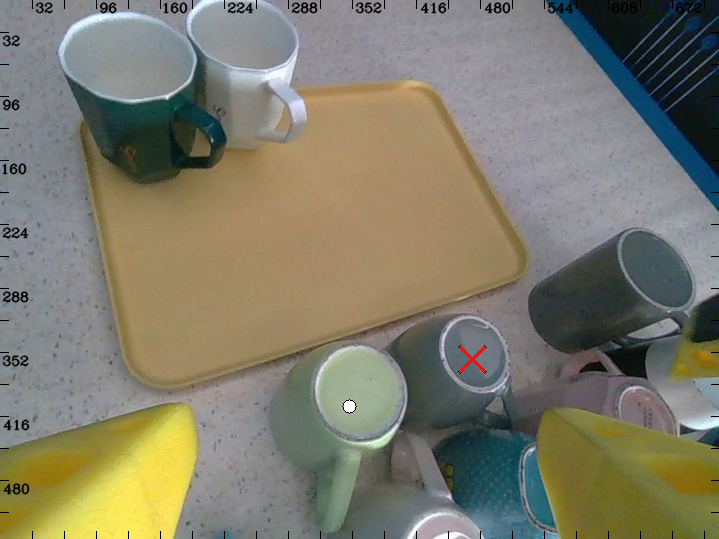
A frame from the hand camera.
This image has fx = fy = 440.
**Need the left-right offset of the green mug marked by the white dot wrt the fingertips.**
left by 0.9 cm

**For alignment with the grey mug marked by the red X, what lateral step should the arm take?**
right by 6.8 cm

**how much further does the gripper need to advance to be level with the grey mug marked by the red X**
15.7 cm

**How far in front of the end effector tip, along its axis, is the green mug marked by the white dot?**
11.6 cm

